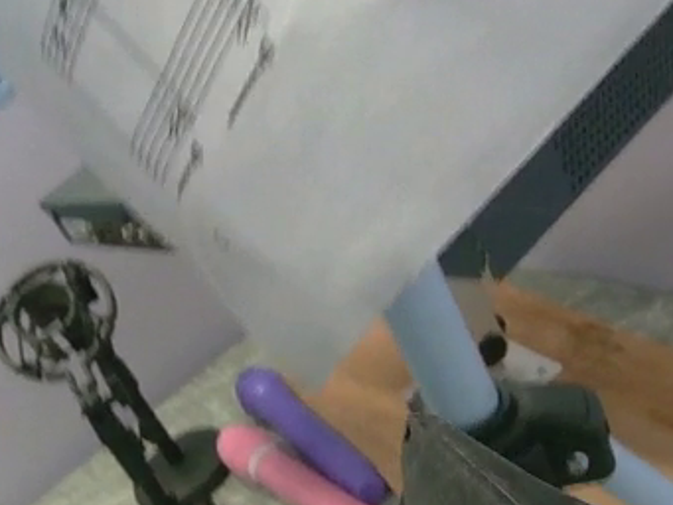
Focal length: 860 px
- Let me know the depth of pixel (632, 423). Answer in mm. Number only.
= 620
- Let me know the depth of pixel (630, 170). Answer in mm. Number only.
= 730
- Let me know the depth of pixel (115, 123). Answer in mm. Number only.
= 113
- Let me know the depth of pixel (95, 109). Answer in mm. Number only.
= 113
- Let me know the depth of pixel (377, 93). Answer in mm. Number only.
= 95
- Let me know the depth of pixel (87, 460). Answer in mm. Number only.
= 919
